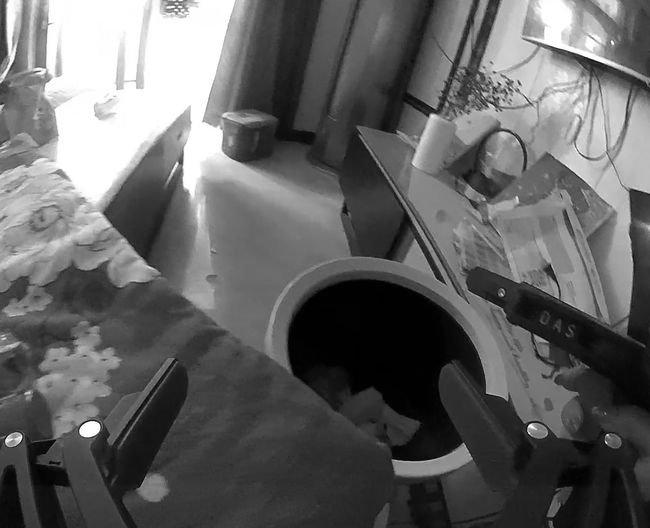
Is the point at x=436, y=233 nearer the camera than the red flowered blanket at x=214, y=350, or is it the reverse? The red flowered blanket at x=214, y=350.
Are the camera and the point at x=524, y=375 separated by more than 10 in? Yep.
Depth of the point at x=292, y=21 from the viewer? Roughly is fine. 57 in.
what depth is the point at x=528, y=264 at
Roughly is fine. 23 in.
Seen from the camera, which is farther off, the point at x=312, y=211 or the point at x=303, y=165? The point at x=303, y=165.
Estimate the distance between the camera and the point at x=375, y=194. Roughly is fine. 38 in.
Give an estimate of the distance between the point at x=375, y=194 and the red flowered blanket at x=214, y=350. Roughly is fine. 34 in.
